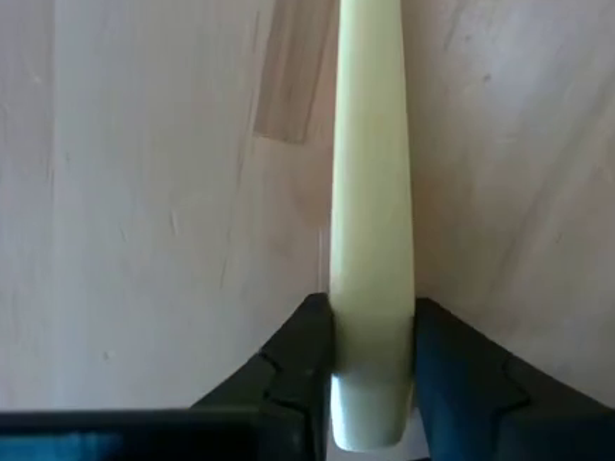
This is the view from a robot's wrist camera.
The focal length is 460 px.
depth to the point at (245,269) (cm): 11
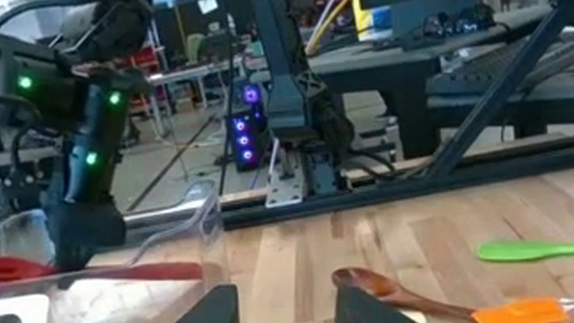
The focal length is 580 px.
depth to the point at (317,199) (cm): 75
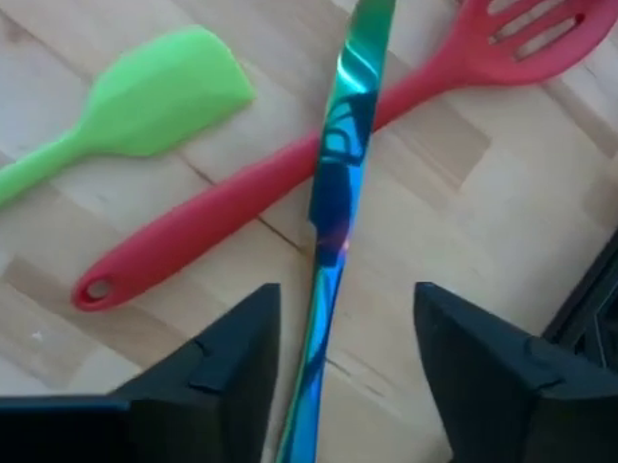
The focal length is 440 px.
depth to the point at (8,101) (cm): 17
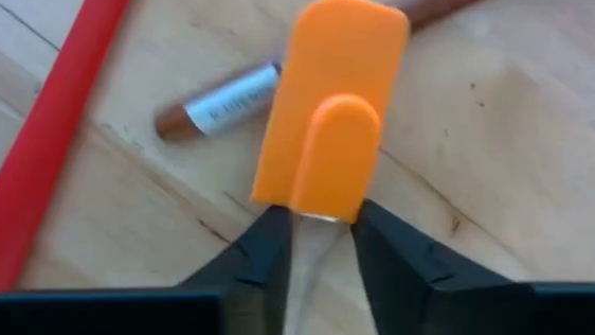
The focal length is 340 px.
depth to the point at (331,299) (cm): 9
